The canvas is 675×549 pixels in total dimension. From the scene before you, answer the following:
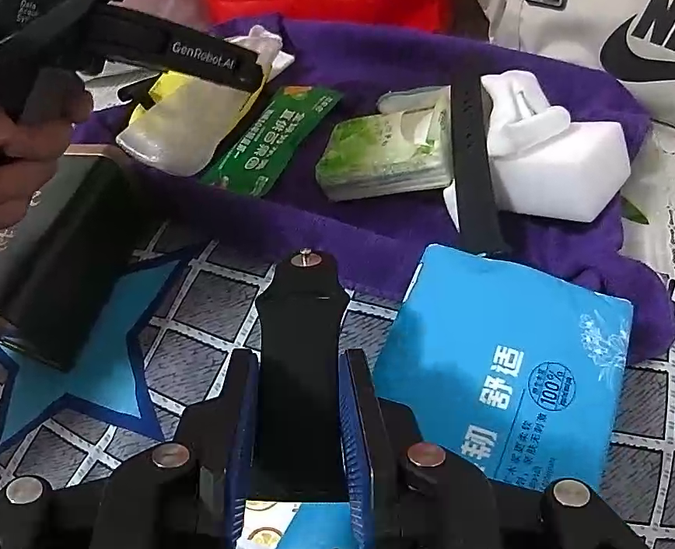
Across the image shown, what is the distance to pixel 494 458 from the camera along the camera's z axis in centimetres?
13.1

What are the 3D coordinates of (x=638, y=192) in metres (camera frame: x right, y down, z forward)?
(0.193, -0.048, 0.258)

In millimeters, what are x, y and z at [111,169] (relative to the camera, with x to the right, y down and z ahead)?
(-128, -59, 245)

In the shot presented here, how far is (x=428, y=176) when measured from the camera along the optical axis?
0.789 feet

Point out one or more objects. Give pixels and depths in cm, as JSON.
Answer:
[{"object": "pouch", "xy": [172, 137], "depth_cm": 28.3}, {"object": "blue tissue pack", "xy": [506, 397], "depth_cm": 14.1}, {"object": "white block", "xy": [561, 172], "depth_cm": 20.1}, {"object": "dark tin", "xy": [55, 273], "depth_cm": 21.5}]

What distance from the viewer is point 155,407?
216 millimetres

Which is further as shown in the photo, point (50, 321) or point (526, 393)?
point (50, 321)

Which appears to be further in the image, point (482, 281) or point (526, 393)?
point (482, 281)

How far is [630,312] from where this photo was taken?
0.155m

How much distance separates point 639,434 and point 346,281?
6.37 inches

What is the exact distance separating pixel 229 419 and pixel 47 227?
18.7 cm

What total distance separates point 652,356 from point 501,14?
0.925 ft

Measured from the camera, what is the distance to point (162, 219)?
287 mm

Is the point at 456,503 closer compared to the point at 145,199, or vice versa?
the point at 456,503

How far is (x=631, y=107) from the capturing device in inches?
10.64

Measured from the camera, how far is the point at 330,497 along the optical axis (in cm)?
10.6

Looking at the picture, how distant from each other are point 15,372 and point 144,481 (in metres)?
0.232

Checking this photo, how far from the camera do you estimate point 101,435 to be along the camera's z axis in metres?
0.210
